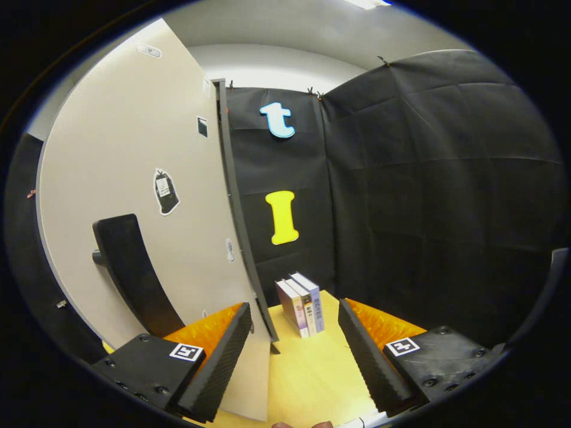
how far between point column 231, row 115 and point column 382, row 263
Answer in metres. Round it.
1.20 meters
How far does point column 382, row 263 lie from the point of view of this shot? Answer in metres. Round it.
0.90 meters
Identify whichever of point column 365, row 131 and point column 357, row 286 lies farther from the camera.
point column 357, row 286
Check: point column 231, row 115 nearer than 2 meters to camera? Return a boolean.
true
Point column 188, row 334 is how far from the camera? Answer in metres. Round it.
0.08 meters
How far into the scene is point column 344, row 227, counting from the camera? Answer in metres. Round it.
1.10 meters
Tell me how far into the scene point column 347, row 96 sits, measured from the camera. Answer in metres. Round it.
0.88 meters
